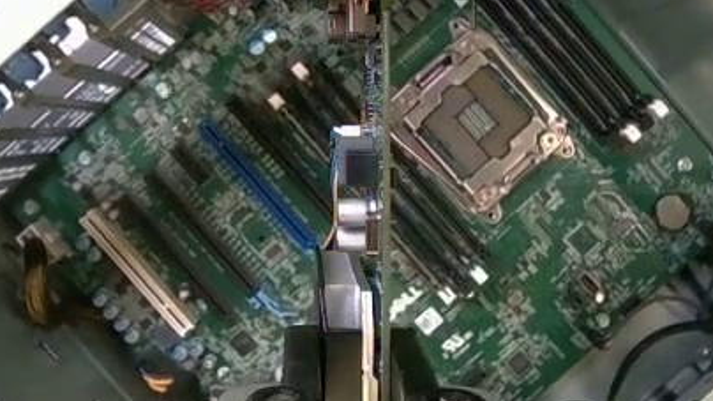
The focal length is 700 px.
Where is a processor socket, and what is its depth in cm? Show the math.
Pixel: (475, 119)
Opposite edges: (425, 68), (528, 172)
Apparent size = √((528 − 425)² + (172 − 68)²) = 146 px
True size ≈ 8.2 cm
Depth = focal length × true size ÷ apparent size = 700 × 8.2 ÷ 146 = 39.3 cm
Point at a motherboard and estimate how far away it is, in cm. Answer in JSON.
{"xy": [539, 228], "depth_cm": 39.3}
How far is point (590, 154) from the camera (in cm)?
39.3
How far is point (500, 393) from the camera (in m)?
0.396
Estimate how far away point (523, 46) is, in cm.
38.8
